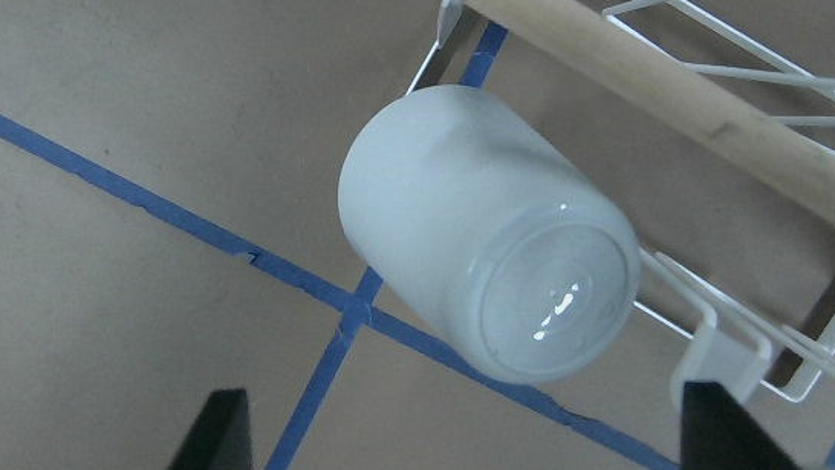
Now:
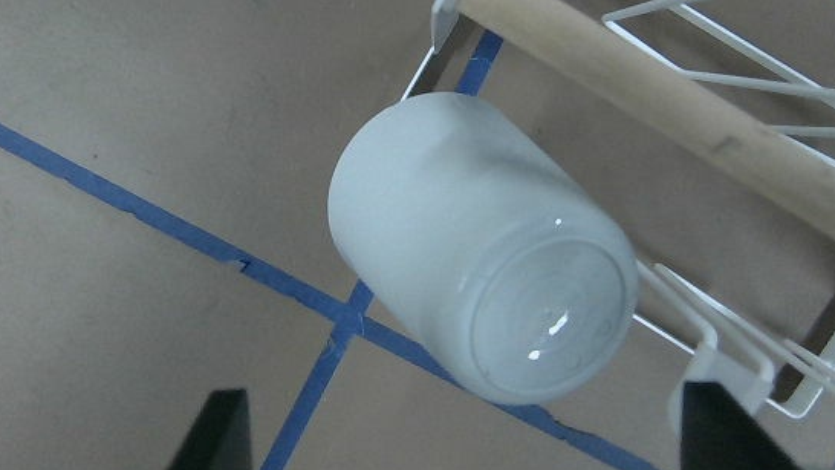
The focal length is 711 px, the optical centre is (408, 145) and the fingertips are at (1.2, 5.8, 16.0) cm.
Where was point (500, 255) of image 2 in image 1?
[508, 239]
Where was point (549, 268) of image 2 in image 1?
[555, 252]
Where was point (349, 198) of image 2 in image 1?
[359, 188]
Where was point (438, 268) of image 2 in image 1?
[446, 254]
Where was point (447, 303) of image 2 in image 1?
[456, 286]
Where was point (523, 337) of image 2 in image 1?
[530, 318]
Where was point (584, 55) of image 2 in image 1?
[587, 47]
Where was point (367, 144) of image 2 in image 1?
[376, 136]
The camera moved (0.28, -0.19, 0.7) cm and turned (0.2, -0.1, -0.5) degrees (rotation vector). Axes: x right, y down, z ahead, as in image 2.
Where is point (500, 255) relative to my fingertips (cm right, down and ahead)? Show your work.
In image 1: (508, 239)
Lens distortion: small, but the shift is too small to rely on once the turn is undone
Depth ≈ 17.2 cm
Right of the camera = (x - centre x) * depth / focal length = (500 - 408) * 17.2 / 711 = 2.2 cm
Down from the camera = (y - centre y) * depth / focal length = (255 - 145) * 17.2 / 711 = 2.7 cm
From the fingertips = (right, down, depth) - fingertips = (2.2, 2.7, 17.2) - (1.2, 5.8, 16.0) = (1.0, -3.1, 1.2) cm
If I closed now, would that point be between the fingertips? no
